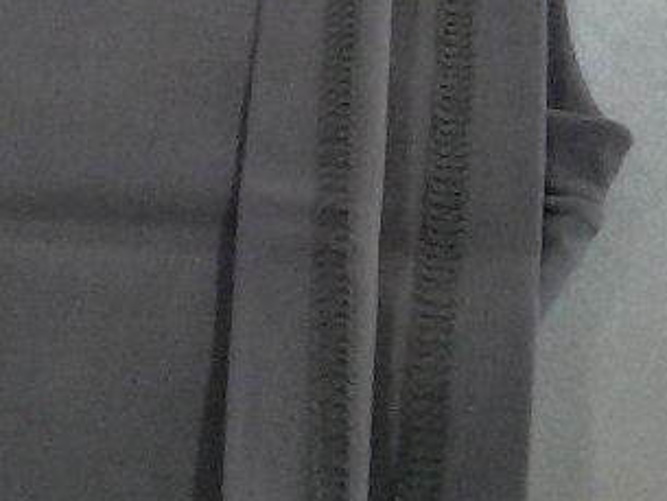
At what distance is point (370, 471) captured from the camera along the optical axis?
17.9 cm

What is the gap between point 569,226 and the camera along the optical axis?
19.6 centimetres

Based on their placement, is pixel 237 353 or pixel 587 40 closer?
pixel 237 353

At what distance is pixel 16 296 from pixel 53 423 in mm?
24

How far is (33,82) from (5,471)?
0.245 ft

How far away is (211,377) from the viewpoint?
0.588 feet

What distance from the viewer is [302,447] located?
0.581ft

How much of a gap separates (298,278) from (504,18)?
72 mm

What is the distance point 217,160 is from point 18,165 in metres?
0.038

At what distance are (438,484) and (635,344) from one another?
4.8 cm

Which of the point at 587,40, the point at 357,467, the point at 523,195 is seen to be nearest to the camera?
the point at 357,467

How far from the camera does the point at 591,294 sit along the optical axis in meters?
0.199

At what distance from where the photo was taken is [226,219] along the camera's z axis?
18.9cm

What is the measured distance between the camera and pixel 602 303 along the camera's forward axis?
198 mm

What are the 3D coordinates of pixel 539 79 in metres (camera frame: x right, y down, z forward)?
(0.041, -0.034, 0.205)

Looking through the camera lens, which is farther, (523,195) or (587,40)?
(587,40)

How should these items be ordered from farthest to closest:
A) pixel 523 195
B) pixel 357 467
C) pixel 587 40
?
pixel 587 40, pixel 523 195, pixel 357 467

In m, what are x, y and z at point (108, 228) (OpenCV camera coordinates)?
(-0.042, -0.004, 0.185)

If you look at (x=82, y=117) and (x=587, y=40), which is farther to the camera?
(x=587, y=40)

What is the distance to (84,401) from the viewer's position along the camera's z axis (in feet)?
0.571

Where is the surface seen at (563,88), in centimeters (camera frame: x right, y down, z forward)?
(4.7, -3.3, 21.2)

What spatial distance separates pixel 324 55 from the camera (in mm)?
204

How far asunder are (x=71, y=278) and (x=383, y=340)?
0.190 feet
